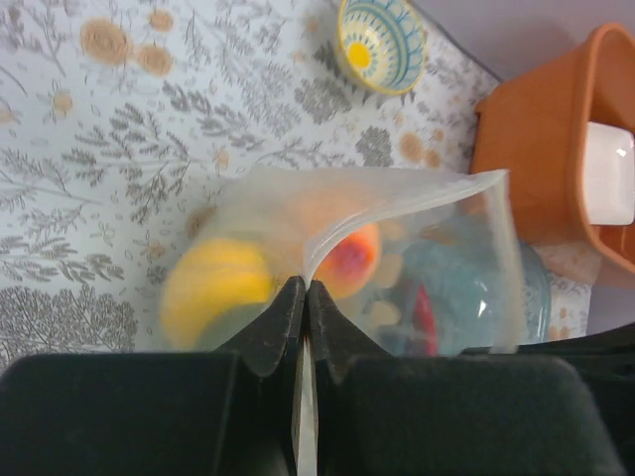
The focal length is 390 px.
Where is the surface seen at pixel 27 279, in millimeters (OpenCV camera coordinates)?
(-221, 29, 301)

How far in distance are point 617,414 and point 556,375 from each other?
22.0cm

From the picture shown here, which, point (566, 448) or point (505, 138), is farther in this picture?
point (505, 138)

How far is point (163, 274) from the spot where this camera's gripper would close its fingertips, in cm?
24.1

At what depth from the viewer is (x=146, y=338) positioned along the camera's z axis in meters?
0.343

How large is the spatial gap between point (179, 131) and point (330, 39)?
0.713 feet

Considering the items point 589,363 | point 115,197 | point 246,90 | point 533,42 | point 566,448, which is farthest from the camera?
point 533,42

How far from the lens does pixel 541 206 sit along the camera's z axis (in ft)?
1.441

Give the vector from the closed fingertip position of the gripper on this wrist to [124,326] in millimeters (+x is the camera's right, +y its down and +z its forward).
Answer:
(-159, 56, 185)

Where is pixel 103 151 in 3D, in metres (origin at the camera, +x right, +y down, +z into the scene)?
(-0.177, -0.078, 0.331)

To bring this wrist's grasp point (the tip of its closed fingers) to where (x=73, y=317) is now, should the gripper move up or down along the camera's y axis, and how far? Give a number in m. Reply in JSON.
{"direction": "down", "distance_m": 0.044}

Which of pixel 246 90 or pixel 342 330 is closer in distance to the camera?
pixel 342 330

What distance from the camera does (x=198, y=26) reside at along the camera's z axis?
1.233 ft

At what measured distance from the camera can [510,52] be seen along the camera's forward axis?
563 millimetres

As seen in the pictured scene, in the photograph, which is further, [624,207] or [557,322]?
[557,322]

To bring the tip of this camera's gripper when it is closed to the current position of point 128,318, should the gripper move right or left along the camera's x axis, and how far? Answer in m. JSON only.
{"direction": "left", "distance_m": 0.156}

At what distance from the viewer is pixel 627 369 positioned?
0.182 meters

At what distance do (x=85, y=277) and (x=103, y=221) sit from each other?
0.159ft

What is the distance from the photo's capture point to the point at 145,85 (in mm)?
349

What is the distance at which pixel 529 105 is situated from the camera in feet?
1.594

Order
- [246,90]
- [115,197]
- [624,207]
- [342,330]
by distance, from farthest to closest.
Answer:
[624,207] → [246,90] → [115,197] → [342,330]

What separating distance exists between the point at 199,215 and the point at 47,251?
127 mm

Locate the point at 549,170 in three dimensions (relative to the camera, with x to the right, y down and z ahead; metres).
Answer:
(0.268, -0.080, 0.432)

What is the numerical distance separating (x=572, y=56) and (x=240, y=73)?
15.09 inches

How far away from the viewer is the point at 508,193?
0.475 m

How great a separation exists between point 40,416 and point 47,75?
373 mm

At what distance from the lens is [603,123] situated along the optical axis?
61.5cm
